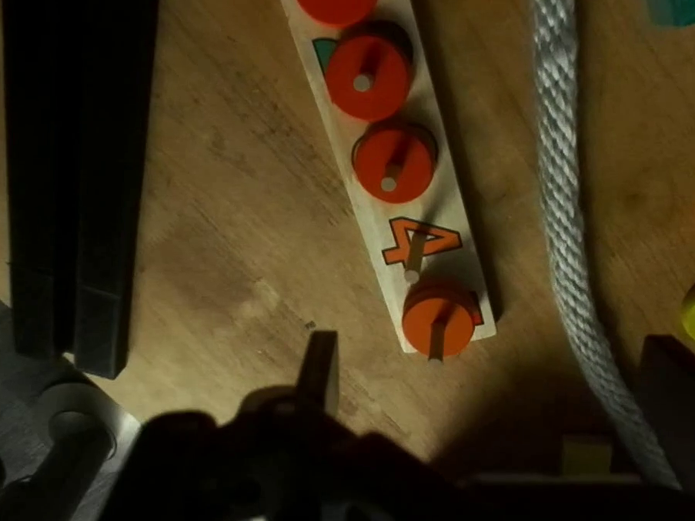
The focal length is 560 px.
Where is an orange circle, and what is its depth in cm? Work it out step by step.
Position in the image: (367, 58)
Edge pixels: (330, 58), (407, 96)
Span in the image = sqrt((407 - 330)^2 + (96 - 58)^2) = 86 px
Actual span ≈ 3.6 cm
Distance from the camera = focal length * actual span / span in the image = 560 * 3.6 / 86 = 23.4 cm
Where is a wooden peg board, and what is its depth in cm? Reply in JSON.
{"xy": [435, 212], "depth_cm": 27.3}
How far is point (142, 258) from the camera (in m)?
0.32
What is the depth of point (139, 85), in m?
0.26
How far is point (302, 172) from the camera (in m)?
0.28
